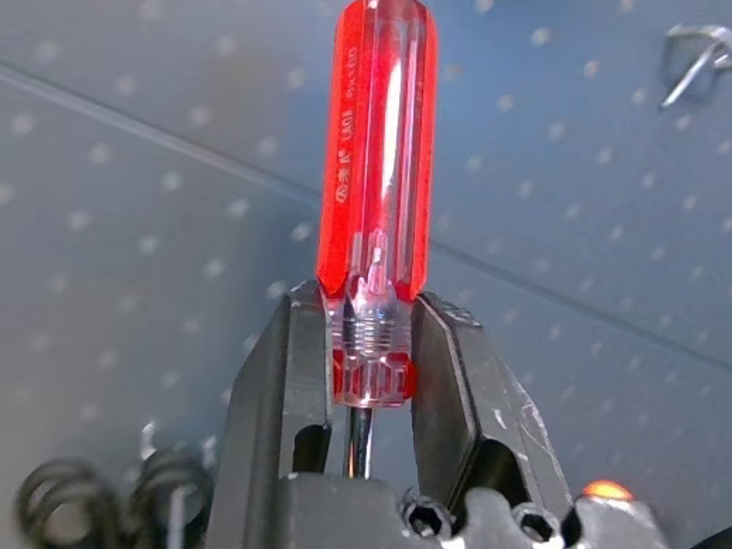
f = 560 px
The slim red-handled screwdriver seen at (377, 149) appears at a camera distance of 12.2 cm.
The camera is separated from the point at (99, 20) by 17.0 cm.
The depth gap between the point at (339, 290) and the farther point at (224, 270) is 8.6 cm.
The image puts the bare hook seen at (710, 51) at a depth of 23.1 cm.
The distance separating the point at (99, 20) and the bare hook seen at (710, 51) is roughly 22.9 cm.
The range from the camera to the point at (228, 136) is 19.0 cm.
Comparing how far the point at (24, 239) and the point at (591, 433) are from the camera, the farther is the point at (591, 433).
